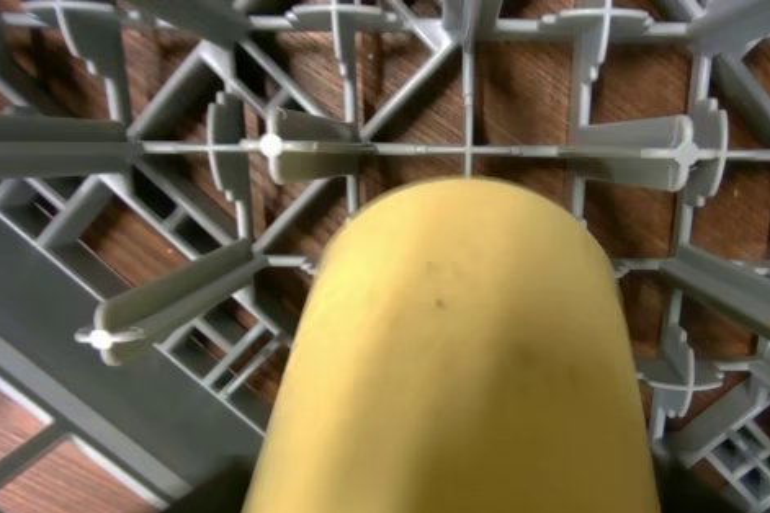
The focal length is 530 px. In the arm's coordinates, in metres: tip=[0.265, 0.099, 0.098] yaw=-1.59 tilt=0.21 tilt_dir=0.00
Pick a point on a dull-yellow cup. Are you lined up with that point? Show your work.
Dull-yellow cup: at (458, 394)
Spot straight below the gripper: (457, 319)
Error right in the picture ≈ 0.002 m
Error up in the picture ≈ 0.024 m, ignoring height (the point only appears below the landing spot because of the viewpoint)
Picture right, in the arm's axes = (cos(yaw), sin(yaw)) = (cos(-1.59), sin(-1.59)) = (-0.019, -1.000)
Picture up, in the arm's axes = (-sin(yaw), cos(yaw)) = (1.000, -0.019)
Move = error right · picture right + error up · picture up = 0.002 · (-0.019, -1.000) + 0.024 · (1.000, -0.019) = (0.024, -0.002) m
New position = tip + move = (0.265, 0.099) + (0.024, -0.002) = (0.289, 0.097) m
Length of the move = √(0.024² + (-0.002)²) = 0.024 m
Lined up (within 0.02 m)? 0.024 ≥ 0.02, so no
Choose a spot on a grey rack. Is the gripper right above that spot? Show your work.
Grey rack: at (721, 147)
Spot straight below the gripper: (457, 319)
Error right in the picture ≈ 0.076 m
Error up in the picture ≈ 0.060 m
Picture right, in the arm's axes = (cos(yaw), sin(yaw)) = (cos(-1.59), sin(-1.59)) = (-0.019, -1.000)
Picture up, in the arm's axes = (-sin(yaw), cos(yaw)) = (1.000, -0.019)
Move = error right · picture right + error up · picture up = 0.076 · (-0.019, -1.000) + 0.060 · (1.000, -0.019) = (0.059, -0.077) m
New position = tip + move = (0.265, 0.099) + (0.059, -0.077) = (0.324, 0.022) m
Length of the move = √(0.059² + (-0.077)²) = 0.097 m
Lined up (within 0.02 m)? 0.097 ≥ 0.02, so no
